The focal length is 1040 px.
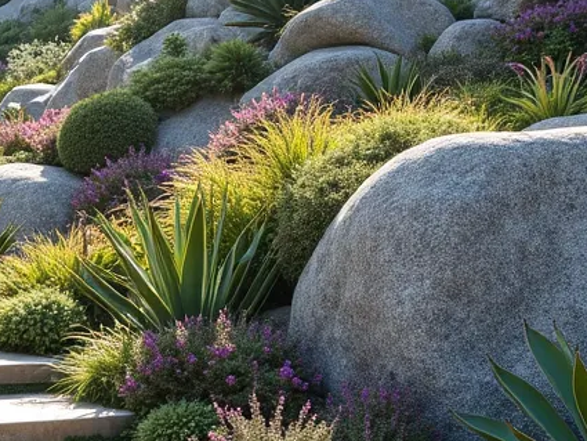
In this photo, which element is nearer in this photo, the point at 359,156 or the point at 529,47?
the point at 359,156

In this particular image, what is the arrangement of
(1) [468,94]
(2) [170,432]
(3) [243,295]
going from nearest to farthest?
1. (2) [170,432]
2. (3) [243,295]
3. (1) [468,94]

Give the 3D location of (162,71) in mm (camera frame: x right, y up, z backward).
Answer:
(-1603, 1814, -12724)

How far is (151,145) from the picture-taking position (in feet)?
40.1

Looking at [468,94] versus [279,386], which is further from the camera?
[468,94]

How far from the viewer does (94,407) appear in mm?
7063

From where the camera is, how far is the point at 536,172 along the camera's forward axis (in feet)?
21.8

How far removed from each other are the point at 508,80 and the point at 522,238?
5535mm

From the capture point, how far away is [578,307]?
255 inches

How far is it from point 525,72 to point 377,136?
4230 mm

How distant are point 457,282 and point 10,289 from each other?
425 centimetres

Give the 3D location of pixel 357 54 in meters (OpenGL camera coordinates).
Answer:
(0.70, 1.88, -12.27)

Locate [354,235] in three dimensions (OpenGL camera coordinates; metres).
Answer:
(0.38, -0.10, -6.81)

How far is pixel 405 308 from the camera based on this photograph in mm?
6440

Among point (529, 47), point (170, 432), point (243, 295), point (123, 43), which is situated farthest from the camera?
point (123, 43)

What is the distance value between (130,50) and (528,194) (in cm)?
1049

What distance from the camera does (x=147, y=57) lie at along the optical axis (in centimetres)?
1538

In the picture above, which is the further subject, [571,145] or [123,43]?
[123,43]

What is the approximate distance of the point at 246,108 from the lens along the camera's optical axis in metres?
11.2

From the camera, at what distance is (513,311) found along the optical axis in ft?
21.2

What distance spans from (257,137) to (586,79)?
13.9 ft

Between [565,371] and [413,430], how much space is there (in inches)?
35.7

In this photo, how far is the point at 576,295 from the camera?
6495 mm
